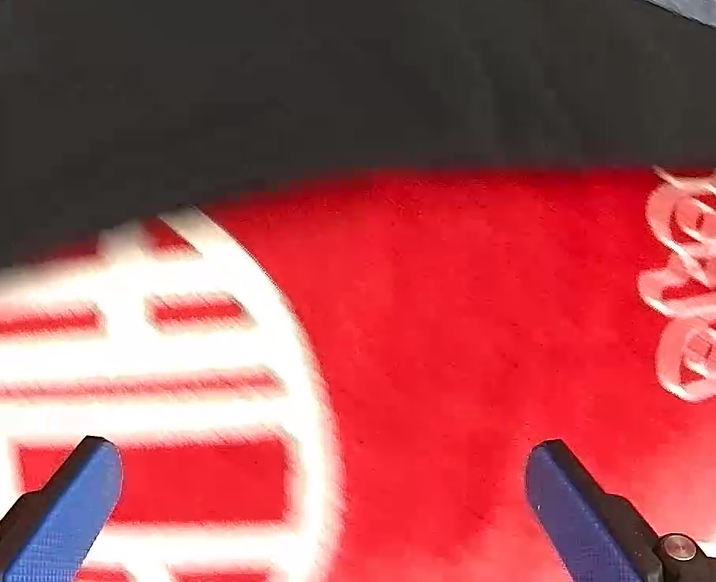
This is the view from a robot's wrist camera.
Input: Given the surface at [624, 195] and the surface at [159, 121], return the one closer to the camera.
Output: the surface at [159, 121]
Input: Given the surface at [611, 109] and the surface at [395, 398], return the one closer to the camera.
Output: the surface at [395, 398]
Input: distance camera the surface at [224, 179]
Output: approximately 19.8 centimetres
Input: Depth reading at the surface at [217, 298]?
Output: approximately 19.6 centimetres
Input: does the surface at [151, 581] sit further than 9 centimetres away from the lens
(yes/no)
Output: yes
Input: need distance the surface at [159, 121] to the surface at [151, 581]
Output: approximately 20.8 centimetres
